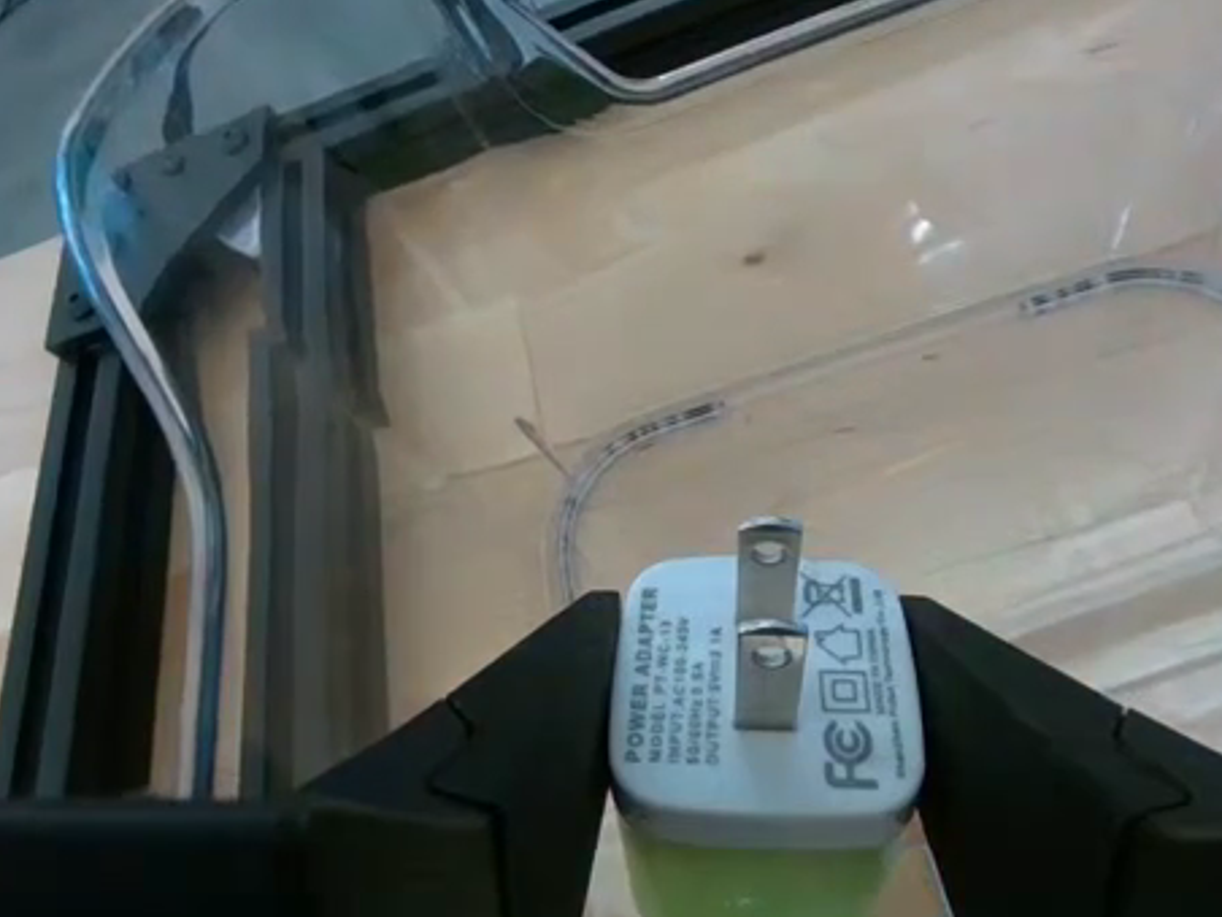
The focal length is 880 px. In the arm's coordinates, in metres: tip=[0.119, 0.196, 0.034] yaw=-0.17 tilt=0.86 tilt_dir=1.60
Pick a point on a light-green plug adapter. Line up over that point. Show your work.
Light-green plug adapter: pixel (761, 715)
Going straight down, the gripper lands at: (751, 632)
Error right in the picture ~ 0.004 m
Error up in the picture ~ -0.015 m
Picture right, in the arm's axes = (cos(yaw), sin(yaw)) = (cos(-0.17), sin(-0.17)) = (0.986, -0.169)
Picture up, in the arm's axes = (-sin(yaw), cos(yaw)) = (0.169, 0.986)
Move = error right * picture right + error up * picture up = 0.004 * (0.986, -0.169) + (-0.015) * (0.169, 0.986) = (0.001, -0.015) m
Target = tip + move = (0.119, 0.196) + (0.001, -0.015) = (0.120, 0.181) m
Distance to move = sqrt(0.001**2 + (-0.015)**2) = 0.015 m
Already lined up (within 0.02 m)? 0.015 < 0.02, so yes
